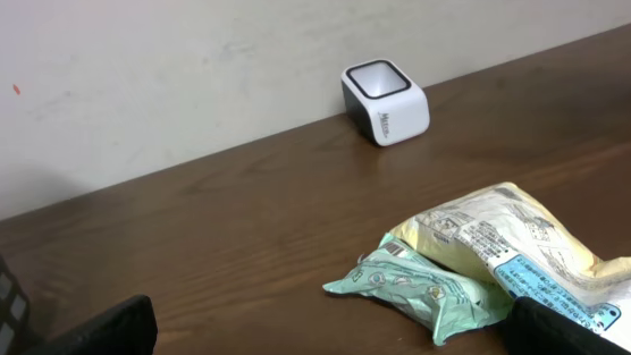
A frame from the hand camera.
Q: The spot at 556,341 vs the spot at 60,141, which is nearer the lens?
(A) the spot at 556,341
(B) the spot at 60,141
A: A
Q: Can you estimate how far the spot at 60,141 is from the spot at 3,343?
(A) 6.5 inches
(B) 13.2 inches
A: B
Q: What's the distance to the spot at 545,331 from the camera position?
(A) 3.0 inches
(B) 6.5 inches
A: A
Q: Can you tell how far the spot at 419,59 is from the camera?
(A) 37.6 inches
(B) 24.8 inches
(C) 16.3 inches
A: B
Q: Is the spot at 31,121 farther from the camera than the spot at 529,225, or is it the other way around?
(A) the spot at 31,121
(B) the spot at 529,225
A: A
Q: What depth does the camera see the spot at 3,343 at?
(A) 10.1 inches
(B) 18.3 inches
(C) 5.6 inches
(D) 3.1 inches
A: A
